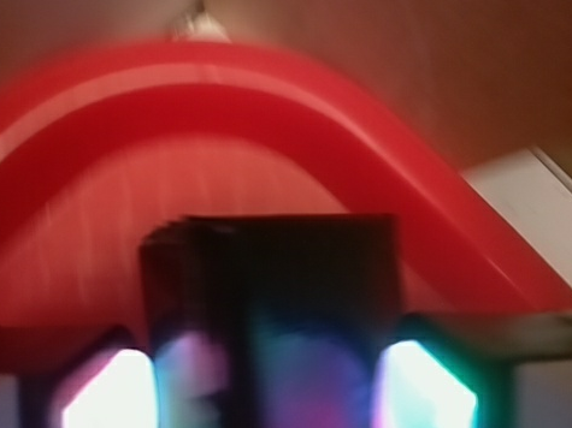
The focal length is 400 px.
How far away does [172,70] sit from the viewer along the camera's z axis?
94mm

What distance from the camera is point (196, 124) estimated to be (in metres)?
0.105

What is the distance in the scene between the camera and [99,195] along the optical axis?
99 millimetres

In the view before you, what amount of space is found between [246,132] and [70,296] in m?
0.062

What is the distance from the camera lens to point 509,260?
10.6 centimetres

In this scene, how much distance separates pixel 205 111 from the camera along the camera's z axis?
0.338 ft

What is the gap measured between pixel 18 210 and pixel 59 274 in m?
0.018

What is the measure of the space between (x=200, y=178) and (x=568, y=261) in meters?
0.124

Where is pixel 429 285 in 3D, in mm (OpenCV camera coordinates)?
(42, 21, 118)

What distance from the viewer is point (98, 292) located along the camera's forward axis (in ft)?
0.312

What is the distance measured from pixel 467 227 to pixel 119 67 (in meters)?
0.096

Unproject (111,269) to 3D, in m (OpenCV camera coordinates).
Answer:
(-0.044, 0.014, 0.097)

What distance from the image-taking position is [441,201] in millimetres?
105

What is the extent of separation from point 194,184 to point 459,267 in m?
0.075

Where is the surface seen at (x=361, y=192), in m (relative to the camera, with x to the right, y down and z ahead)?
(0.021, -0.006, 0.113)

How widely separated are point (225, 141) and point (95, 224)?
0.041 m

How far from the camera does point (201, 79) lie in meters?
0.097

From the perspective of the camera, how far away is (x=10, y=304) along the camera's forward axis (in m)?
0.089
